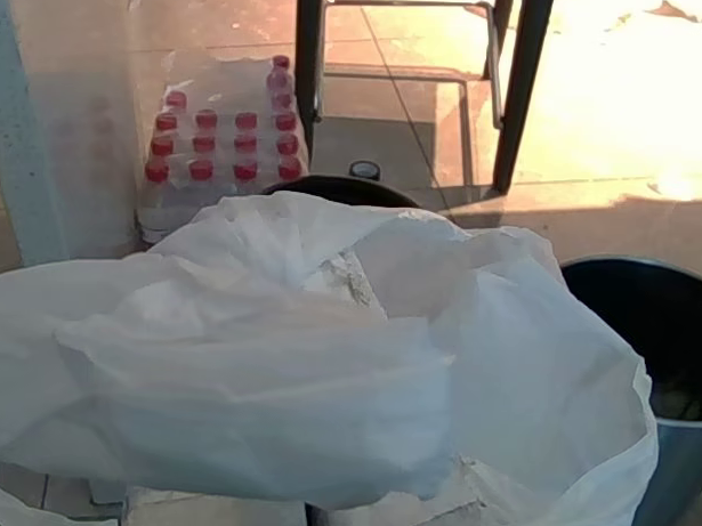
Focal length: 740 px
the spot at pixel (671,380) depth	788 millimetres
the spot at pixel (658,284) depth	765 millimetres
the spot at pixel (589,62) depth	1783 millimetres
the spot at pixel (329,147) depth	1449 millimetres
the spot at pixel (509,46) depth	1716 millimetres
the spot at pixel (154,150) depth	1027 millimetres
